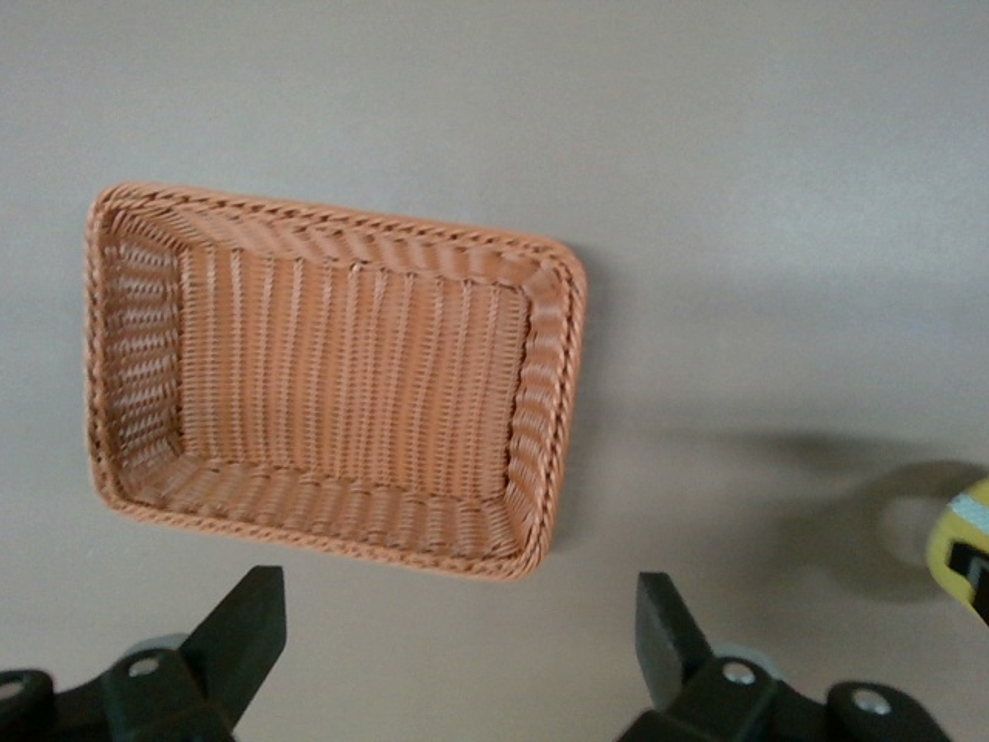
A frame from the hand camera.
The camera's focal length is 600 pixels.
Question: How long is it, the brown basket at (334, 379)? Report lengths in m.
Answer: About 0.341 m.

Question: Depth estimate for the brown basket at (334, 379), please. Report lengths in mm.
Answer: About 473 mm.

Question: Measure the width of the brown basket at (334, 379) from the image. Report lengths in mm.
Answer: About 242 mm.

